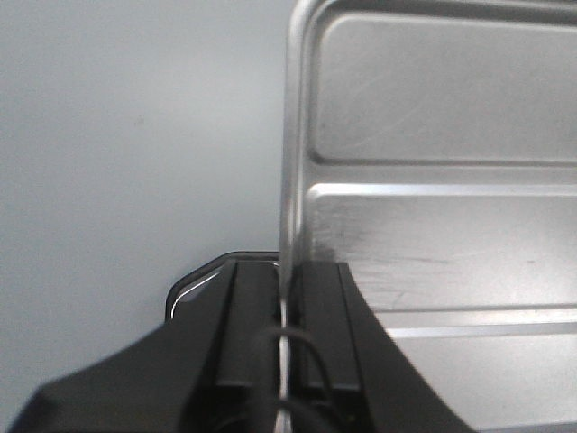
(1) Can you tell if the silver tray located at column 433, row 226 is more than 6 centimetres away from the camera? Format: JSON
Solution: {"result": true}
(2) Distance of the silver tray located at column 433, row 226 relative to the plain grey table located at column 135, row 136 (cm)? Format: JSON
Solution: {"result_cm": 88.3}
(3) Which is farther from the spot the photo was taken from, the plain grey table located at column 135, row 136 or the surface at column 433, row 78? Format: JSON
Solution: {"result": "plain grey table located at column 135, row 136"}
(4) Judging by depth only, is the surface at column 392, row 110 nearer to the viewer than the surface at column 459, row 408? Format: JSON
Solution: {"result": true}
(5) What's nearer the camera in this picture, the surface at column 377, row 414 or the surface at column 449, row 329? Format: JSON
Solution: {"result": "surface at column 377, row 414"}
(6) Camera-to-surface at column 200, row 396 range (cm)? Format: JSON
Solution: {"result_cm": 6.7}
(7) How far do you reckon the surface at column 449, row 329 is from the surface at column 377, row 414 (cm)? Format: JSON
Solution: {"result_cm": 9.5}
